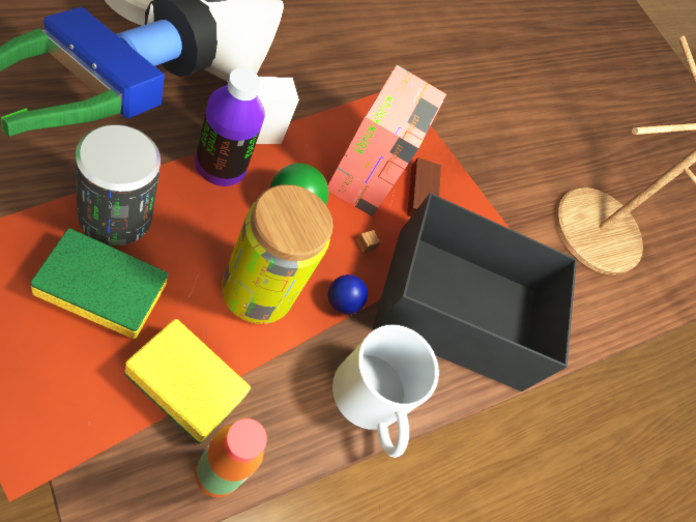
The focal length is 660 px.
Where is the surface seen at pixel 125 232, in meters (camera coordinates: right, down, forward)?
(-0.220, -0.028, 0.651)

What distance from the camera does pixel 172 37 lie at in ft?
2.29

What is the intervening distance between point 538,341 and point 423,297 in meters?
0.14

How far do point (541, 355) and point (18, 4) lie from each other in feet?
2.36

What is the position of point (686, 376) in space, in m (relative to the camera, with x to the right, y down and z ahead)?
(0.964, 0.329, 1.883)

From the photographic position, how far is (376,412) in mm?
628

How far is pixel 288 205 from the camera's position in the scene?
1.900ft

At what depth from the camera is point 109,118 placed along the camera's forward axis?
74.4 cm

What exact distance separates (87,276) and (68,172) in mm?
140

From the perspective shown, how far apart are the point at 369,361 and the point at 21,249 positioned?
368 mm

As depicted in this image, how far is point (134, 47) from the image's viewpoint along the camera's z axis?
66.5cm

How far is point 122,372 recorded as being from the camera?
0.62 meters

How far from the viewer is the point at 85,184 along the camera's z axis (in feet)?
1.94

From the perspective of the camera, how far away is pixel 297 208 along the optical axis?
1.906 ft

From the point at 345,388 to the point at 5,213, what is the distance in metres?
0.38

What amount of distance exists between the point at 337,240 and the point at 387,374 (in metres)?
0.17

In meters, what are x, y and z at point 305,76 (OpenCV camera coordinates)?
(-0.057, -0.246, 0.875)

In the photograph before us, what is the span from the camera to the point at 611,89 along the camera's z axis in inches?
42.89
